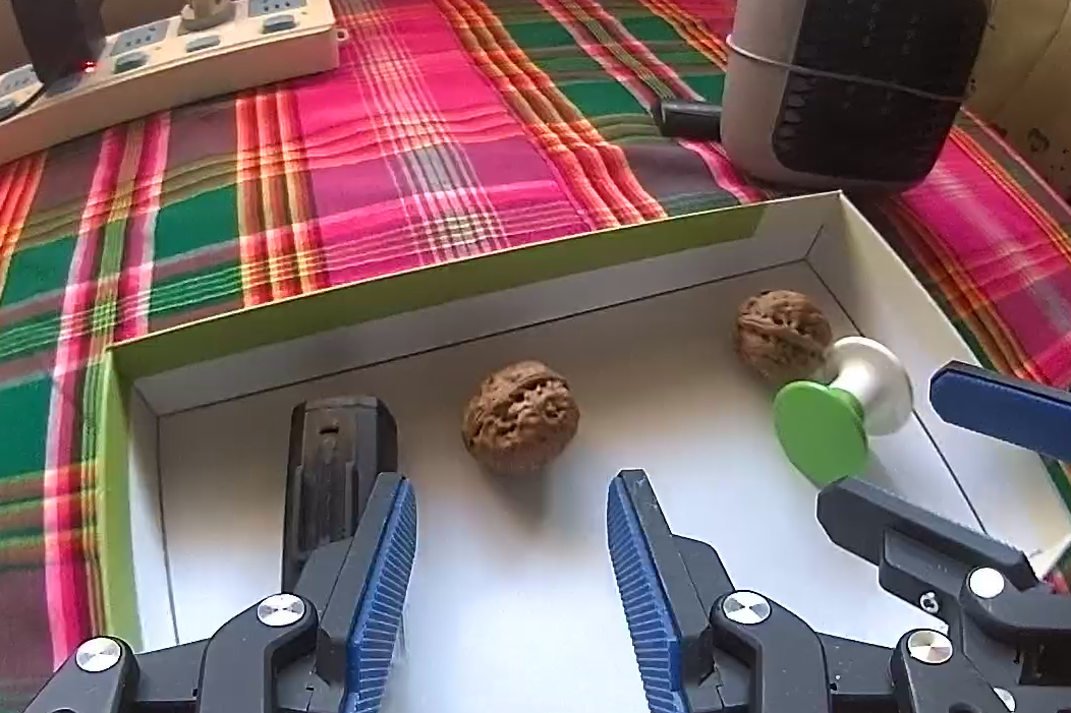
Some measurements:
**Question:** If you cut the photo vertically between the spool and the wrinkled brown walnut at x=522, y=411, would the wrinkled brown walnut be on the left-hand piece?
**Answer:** yes

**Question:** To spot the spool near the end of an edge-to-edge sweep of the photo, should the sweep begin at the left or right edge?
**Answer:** left

